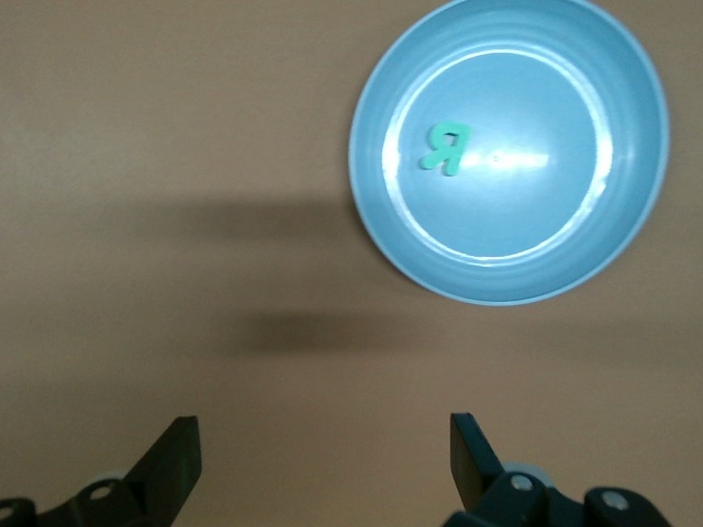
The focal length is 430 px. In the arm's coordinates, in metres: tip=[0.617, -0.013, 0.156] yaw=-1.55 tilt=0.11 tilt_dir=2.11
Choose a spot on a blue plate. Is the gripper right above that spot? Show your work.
Blue plate: at (509, 145)
Going straight down, the gripper lands at: (356, 309)
Offset right in the picture ≈ 0.104 m
Offset up in the picture ≈ 0.116 m
Picture right, in the arm's axes = (cos(yaw), sin(yaw)) = (cos(-1.55), sin(-1.55)) = (0.021, -1.000)
Picture up, in the arm's axes = (-sin(yaw), cos(yaw)) = (1.000, 0.021)
Move = offset right · picture right + offset up · picture up = 0.104 · (0.021, -1.000) + 0.116 · (1.000, 0.021) = (0.118, -0.102) m
New position = tip + move = (0.617, -0.013) + (0.118, -0.102) = (0.735, -0.115) m
Distance to move = √(0.118² + (-0.102)²) = 0.156 m
Lined up (within 0.02 m)? 0.156 ≥ 0.02, so no
